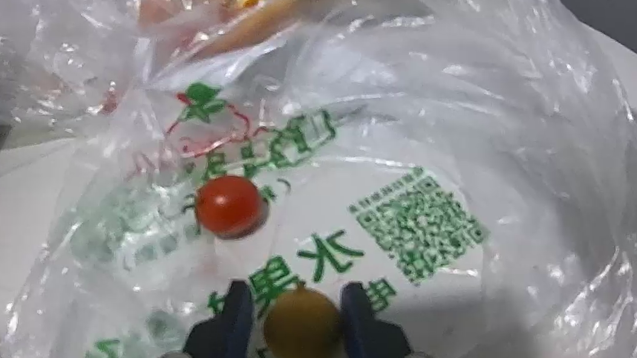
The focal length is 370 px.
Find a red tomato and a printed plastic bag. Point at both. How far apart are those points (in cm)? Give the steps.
Red tomato: at (227, 202), depth ≈ 14.9 cm
Printed plastic bag: at (438, 142), depth ≈ 17.2 cm
Difference in the image plane ≈ 10.3 cm
Depth difference = 17.2 − 14.9 = 2.3 cm
Straight-line distance = √(difference in the image plane² + depth difference²) = √(10.3² + 2.3²) = 10.6 cm
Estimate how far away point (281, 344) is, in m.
0.110
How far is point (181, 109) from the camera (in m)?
0.179
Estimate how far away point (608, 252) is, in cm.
10.2
